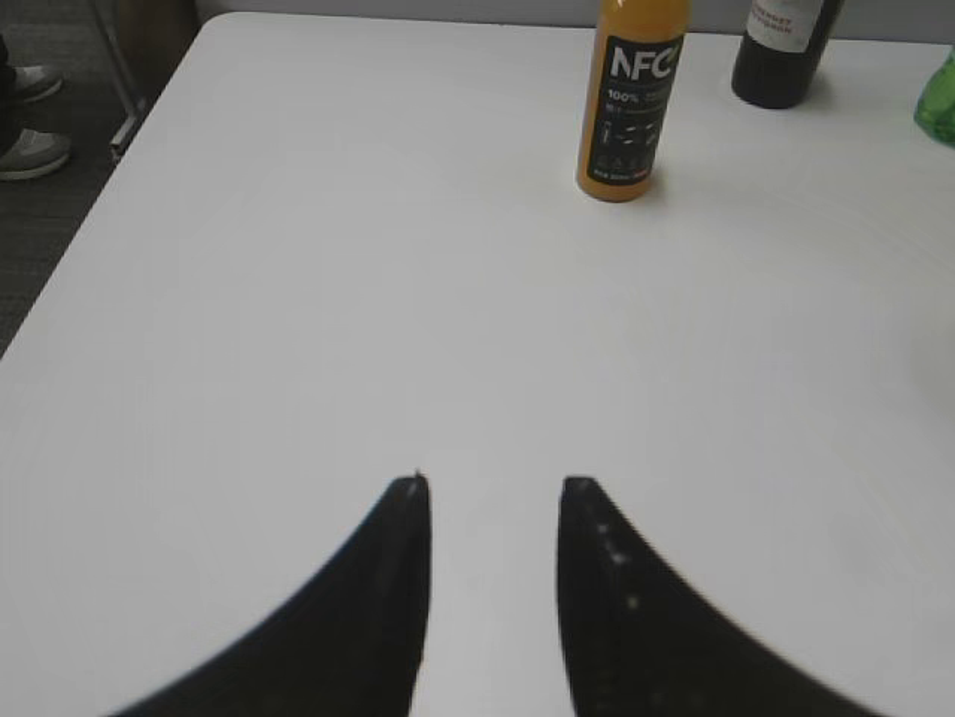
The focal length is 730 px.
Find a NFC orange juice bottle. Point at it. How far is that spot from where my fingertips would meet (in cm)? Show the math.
Where the fingertips would meet: at (494, 535), depth ≈ 12.0 cm
NFC orange juice bottle: at (637, 44), depth ≈ 42.5 cm
Ahead = object depth - fingertip depth = 42.5 - 12.0 = 30.5 cm
Right of the fingertips ≈ 8.8 cm
Down from the fingertips ≈ -20.1 cm
Total distance = √(ahead² + right² + down²) = √(30.5² + 8.8² + (-20.1)²) = 37.6 cm
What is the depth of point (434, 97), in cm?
61.1
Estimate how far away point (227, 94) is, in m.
0.620
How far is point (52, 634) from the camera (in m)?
0.336
